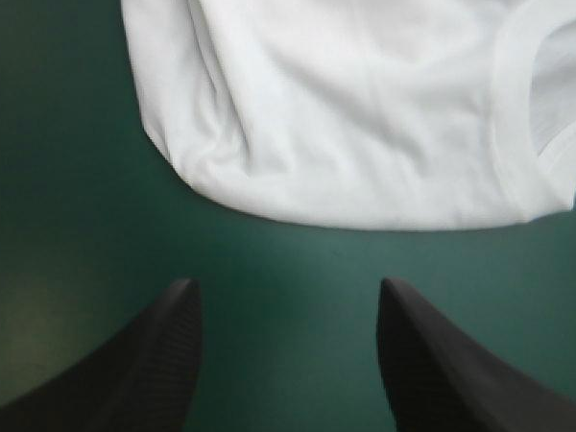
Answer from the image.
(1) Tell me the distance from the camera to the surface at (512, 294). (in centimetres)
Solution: The z-distance from the camera to the surface at (512, 294) is 25.8 centimeters.
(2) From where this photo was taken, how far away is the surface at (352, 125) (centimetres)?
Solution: The camera sees the surface at (352, 125) at a depth of 24.9 centimeters.
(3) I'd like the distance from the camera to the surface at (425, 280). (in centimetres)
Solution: The depth of the surface at (425, 280) is 25.5 centimeters.
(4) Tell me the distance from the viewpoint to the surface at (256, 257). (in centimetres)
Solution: The surface at (256, 257) is at a depth of 24.7 centimeters.
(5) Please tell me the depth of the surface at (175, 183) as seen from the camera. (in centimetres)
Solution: As far as I can tell, the surface at (175, 183) is 24.4 centimeters from the camera.
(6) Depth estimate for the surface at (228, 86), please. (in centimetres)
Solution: In camera coordinates, the surface at (228, 86) has a depth of 24.0 centimeters.
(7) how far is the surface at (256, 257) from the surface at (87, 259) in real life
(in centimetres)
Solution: distance from the surface at (87, 259) to the surface at (256, 257) is roughly 8.4 centimeters
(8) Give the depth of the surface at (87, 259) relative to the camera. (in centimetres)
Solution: From the lens, the surface at (87, 259) is about 24.1 centimeters away.
